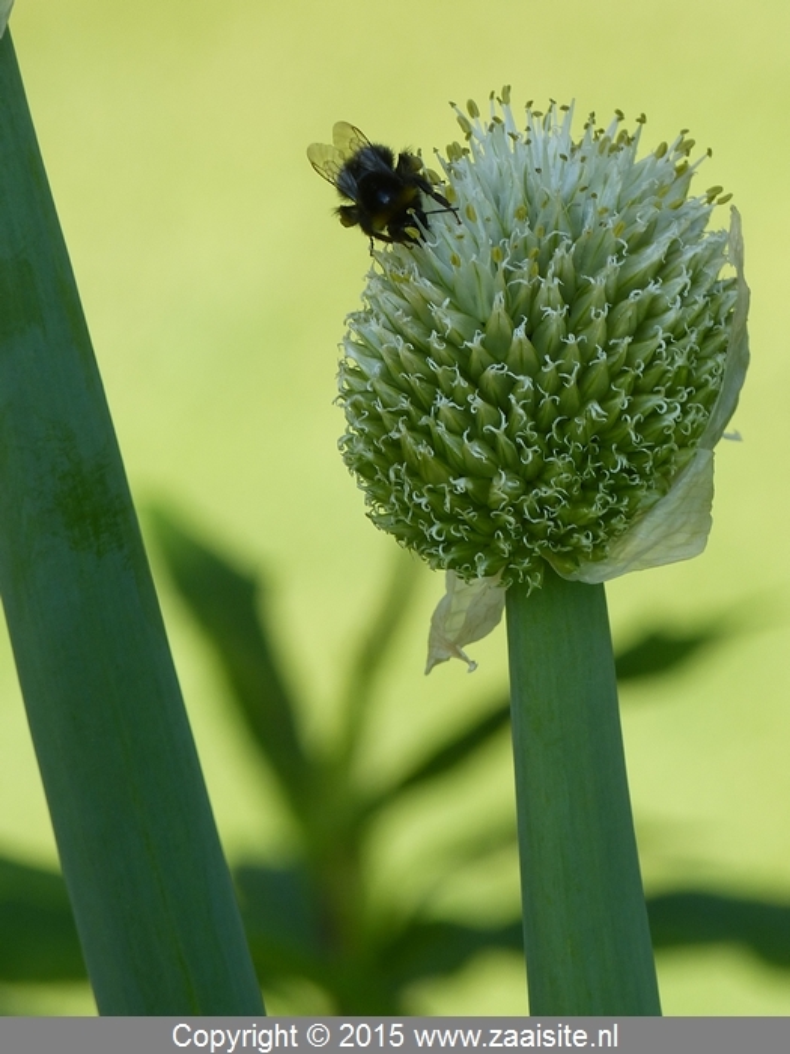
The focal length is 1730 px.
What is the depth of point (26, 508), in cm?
17.5
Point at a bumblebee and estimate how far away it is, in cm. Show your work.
Position in the image: (376, 185)
Edge pixels: (312, 143), (426, 226)
Span in pixels = sqrt((426 - 312)^2 + (226 - 143)^2) = 141 px
True span: about 1.5 cm
Depth = focal length * true span / span in pixels = 1730 * 1.5 / 141 = 18.4 cm
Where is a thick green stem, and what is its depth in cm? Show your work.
Position in the image: (574, 807)
Edge pixels: (549, 569), (595, 1012)
Span in pixels = sqrt((595 - 549)^2 + (1012 - 569)^2) = 445 px
True span: about 4.6 cm
Depth = focal length * true span / span in pixels = 1730 * 4.6 / 445 = 17.9 cm
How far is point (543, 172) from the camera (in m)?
0.18
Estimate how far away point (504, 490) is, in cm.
17.4
